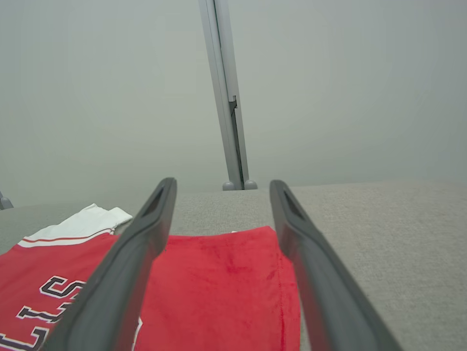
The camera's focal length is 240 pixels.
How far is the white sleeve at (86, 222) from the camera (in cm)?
36.2
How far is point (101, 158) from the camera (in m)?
0.820
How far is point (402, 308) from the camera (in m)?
0.198
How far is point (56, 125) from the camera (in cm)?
79.7
